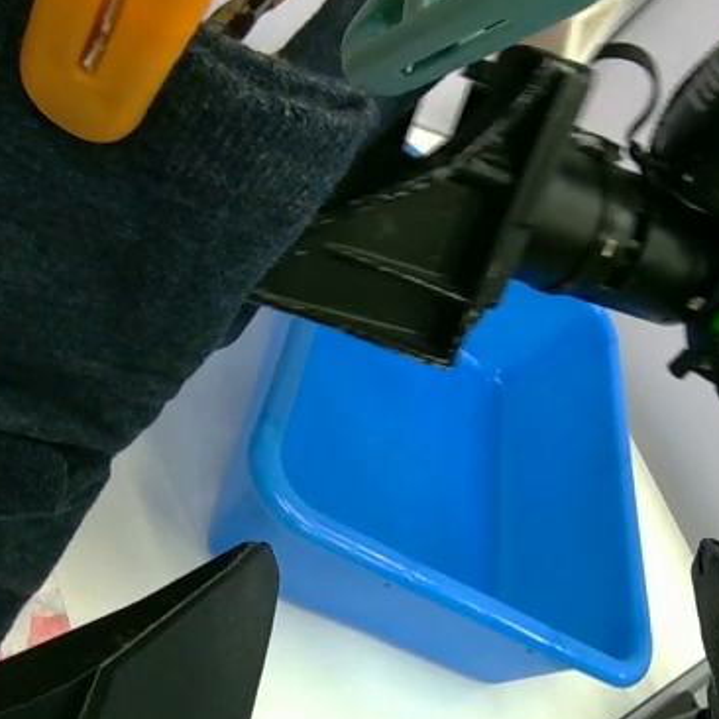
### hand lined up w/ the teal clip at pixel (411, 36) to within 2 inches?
no

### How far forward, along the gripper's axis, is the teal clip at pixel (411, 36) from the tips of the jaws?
64 millimeters

